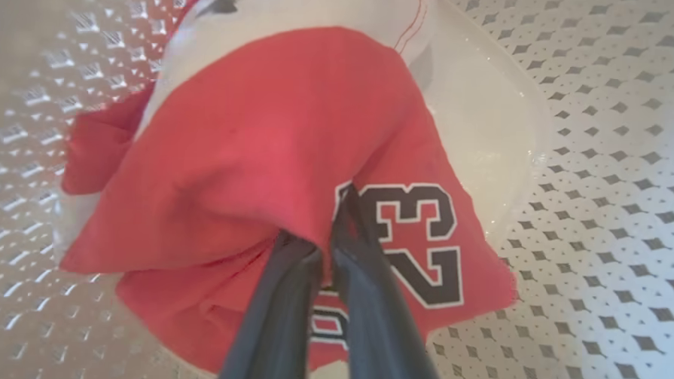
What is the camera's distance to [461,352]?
21.0cm

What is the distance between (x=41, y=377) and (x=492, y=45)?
0.249 meters

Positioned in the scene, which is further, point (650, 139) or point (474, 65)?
point (474, 65)

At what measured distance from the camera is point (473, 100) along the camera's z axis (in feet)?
0.690

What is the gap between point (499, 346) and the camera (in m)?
0.194

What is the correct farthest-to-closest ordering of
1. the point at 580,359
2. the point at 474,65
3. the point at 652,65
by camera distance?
the point at 474,65, the point at 580,359, the point at 652,65

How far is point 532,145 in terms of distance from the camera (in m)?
0.208

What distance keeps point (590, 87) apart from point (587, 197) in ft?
0.186

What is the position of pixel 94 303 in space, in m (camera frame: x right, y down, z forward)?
(-0.118, 0.055, 0.184)

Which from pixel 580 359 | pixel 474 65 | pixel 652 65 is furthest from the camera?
pixel 474 65

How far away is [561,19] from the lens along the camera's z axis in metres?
0.140

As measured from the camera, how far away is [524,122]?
203mm

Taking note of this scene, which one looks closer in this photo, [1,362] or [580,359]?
[1,362]

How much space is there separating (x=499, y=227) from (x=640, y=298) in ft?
0.264

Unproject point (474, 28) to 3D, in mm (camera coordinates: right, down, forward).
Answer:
(67, -79, 172)

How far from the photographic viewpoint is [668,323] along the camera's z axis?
0.454 feet

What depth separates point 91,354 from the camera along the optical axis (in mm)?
184

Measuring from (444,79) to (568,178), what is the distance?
0.085 meters

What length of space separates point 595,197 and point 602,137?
0.099 feet

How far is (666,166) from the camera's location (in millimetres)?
145

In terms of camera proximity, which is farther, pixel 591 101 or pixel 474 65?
pixel 474 65

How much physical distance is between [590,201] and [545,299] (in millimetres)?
53

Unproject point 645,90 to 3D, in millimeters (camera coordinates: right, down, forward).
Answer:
(122, -39, 139)
